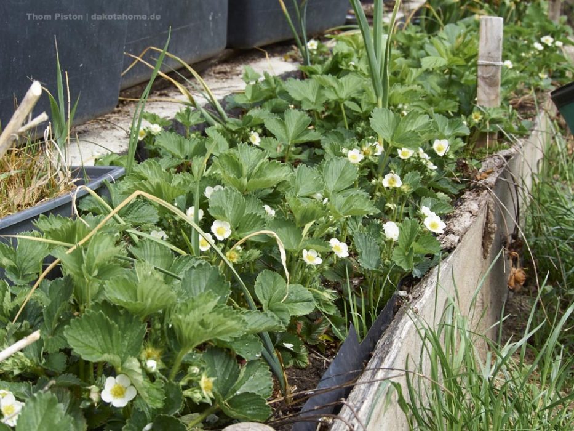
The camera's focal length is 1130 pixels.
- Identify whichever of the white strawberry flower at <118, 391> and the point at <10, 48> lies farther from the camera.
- My answer is the point at <10, 48>.
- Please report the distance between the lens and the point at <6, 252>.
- I'd say 106.9 cm.
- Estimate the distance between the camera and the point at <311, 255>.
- Around 115.9 cm.
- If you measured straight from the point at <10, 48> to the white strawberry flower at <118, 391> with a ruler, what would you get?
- Somewhere around 48.2 cm.
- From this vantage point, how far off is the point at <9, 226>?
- Approximately 113.7 cm.
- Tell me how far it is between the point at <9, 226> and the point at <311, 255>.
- Estimated: 30.8 cm.
